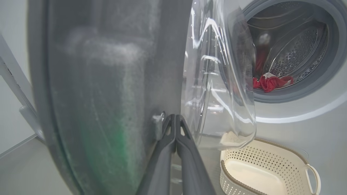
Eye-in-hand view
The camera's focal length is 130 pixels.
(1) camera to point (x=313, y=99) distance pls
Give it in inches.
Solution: ~15.9 in
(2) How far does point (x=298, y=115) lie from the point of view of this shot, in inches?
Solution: ~17.5 in
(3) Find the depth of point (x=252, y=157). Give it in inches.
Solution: ~22.9 in
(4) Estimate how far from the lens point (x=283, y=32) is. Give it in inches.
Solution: ~22.0 in
